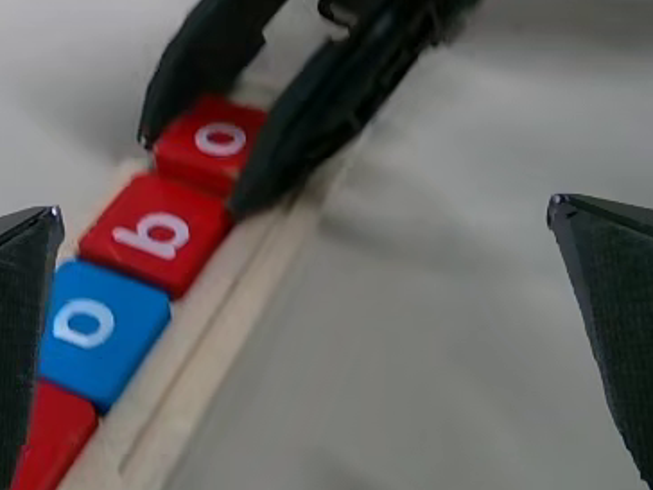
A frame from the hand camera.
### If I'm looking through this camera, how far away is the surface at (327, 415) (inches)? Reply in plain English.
From where the picture was taken, the surface at (327, 415) is about 6.4 in away.

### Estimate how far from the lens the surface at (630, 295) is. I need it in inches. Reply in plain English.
From the viewpoint of this photo, the surface at (630, 295) is 3.5 in away.

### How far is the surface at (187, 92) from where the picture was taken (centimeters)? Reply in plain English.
The camera is separated from the surface at (187, 92) by 20.9 cm.

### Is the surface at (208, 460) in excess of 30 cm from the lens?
no

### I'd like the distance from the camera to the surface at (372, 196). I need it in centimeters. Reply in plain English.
The distance between the lens and the surface at (372, 196) is 21.1 cm.

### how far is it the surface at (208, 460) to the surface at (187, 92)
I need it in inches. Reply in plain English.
The surface at (187, 92) lies at a distance from the surface at (208, 460) of about 4.3 in.

